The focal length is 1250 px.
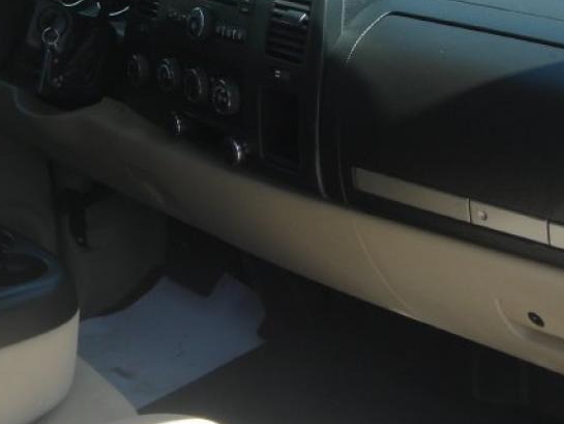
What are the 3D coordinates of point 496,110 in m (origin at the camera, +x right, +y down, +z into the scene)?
(0.36, -0.17, 2.11)

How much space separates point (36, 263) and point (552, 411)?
1.25m

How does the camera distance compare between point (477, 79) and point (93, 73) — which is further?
point (93, 73)

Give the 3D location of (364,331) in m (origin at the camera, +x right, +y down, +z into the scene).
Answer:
(0.21, 0.30, 3.16)

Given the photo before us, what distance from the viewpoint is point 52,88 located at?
285cm

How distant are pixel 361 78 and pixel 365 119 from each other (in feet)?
0.25

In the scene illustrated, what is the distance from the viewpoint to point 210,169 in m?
2.76

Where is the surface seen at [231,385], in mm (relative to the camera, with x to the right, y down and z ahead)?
(-127, 433, 3174)

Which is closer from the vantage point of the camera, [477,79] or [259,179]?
[477,79]

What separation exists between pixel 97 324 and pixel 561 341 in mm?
1546

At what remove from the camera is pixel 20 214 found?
355 centimetres

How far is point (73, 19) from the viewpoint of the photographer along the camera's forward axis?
278 centimetres

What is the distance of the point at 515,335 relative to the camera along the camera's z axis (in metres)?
2.37

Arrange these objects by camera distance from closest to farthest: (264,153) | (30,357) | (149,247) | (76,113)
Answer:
(30,357)
(264,153)
(76,113)
(149,247)

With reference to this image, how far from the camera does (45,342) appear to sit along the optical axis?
2.07m

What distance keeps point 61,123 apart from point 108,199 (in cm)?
47

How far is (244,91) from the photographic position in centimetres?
251

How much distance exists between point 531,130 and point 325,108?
0.45 meters

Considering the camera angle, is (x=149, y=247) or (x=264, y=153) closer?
(x=264, y=153)

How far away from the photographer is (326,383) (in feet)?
10.3

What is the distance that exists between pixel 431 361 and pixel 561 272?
38.0 inches

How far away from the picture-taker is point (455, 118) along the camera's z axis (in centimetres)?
216

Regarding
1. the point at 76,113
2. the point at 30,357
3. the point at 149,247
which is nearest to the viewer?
the point at 30,357
